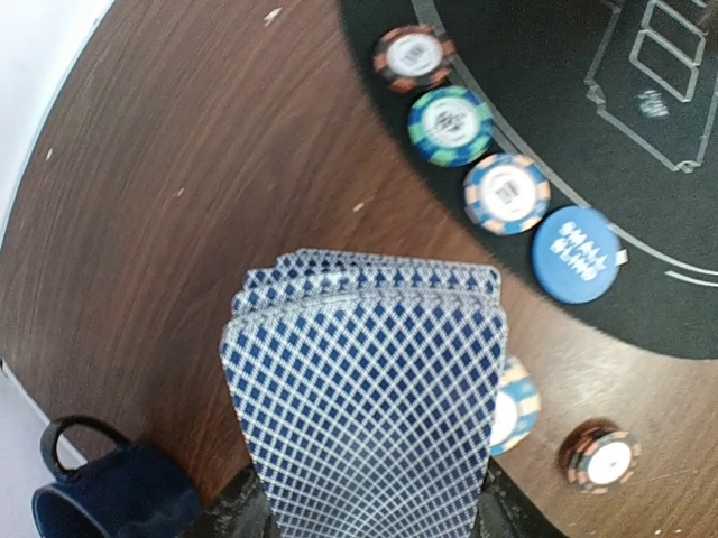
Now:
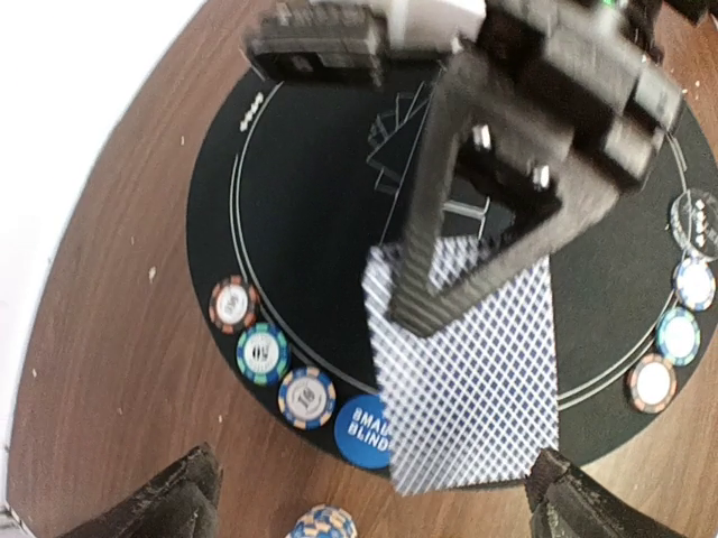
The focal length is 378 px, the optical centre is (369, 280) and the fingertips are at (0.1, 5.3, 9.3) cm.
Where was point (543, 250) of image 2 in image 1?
out of view
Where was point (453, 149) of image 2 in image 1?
out of view
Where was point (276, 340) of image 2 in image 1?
[477, 110]
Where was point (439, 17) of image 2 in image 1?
out of view
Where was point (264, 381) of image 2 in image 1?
[449, 159]
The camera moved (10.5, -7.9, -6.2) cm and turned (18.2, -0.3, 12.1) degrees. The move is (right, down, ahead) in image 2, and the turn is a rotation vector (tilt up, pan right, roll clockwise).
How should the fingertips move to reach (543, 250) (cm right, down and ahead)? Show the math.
Match in image 1: out of view, so can't triangulate
Depth by eye ≈ 10.9 cm
Right of the camera ≈ 5.4 cm
Down from the camera ≈ -0.9 cm
From the fingertips = (right, down, depth) − fingertips = (5.4, -0.9, 10.9) − (0.1, 5.3, 9.3) = (5.3, -6.2, 1.6) cm
Is that point where the fingertips would close? no
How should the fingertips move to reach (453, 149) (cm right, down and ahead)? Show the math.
Match in image 1: out of view, so can't triangulate
Depth by eye ≈ 10.5 cm
Right of the camera ≈ 2.5 cm
Down from the camera ≈ -3.9 cm
From the fingertips = (right, down, depth) − fingertips = (2.5, -3.9, 10.5) − (0.1, 5.3, 9.3) = (2.4, -9.2, 1.2) cm
Is that point where the fingertips would close? no
